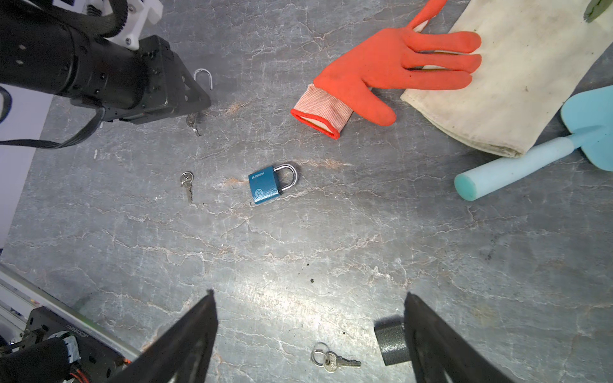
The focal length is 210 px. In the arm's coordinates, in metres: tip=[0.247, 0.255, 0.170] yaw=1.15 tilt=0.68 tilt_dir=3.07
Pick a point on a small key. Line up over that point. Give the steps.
Small key: pixel (335, 361)
Going straight down, the gripper lands at: (345, 255)
Error right in the picture ≈ -0.013 m
Error up in the picture ≈ -0.102 m
Picture right, in the arm's axes = (cos(yaw), sin(yaw)) = (cos(1.15), sin(1.15)) = (0.408, 0.913)
Picture up, in the arm's axes = (-sin(yaw), cos(yaw)) = (-0.913, 0.408)
Move = error right × picture right + error up × picture up = -0.013 × (0.408, 0.913) + (-0.102) × (-0.913, 0.408) = (0.088, -0.053) m
New position = tip + move = (0.247, 0.255) + (0.088, -0.053) = (0.335, 0.202) m
Length of the move = √(0.088² + (-0.053)²) = 0.103 m
Lined up to begin with (within 0.02 m)? 0.103 ≥ 0.02, so no
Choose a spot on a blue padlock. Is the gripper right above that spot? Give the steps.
Blue padlock: pixel (267, 189)
Going straight down, the gripper lands at: (345, 255)
Error right in the picture ≈ -0.091 m
Error up in the picture ≈ 0.073 m
Picture right, in the arm's axes = (cos(yaw), sin(yaw)) = (cos(1.15), sin(1.15)) = (0.408, 0.913)
Picture up, in the arm's axes = (-sin(yaw), cos(yaw)) = (-0.913, 0.408)
Move = error right × picture right + error up × picture up = -0.091 × (0.408, 0.913) + 0.073 × (-0.913, 0.408) = (-0.104, -0.053) m
New position = tip + move = (0.247, 0.255) + (-0.104, -0.053) = (0.143, 0.202) m
Length of the move = √((-0.104)² + (-0.053)²) = 0.117 m
Lined up (within 0.02 m)? 0.117 ≥ 0.02, so no
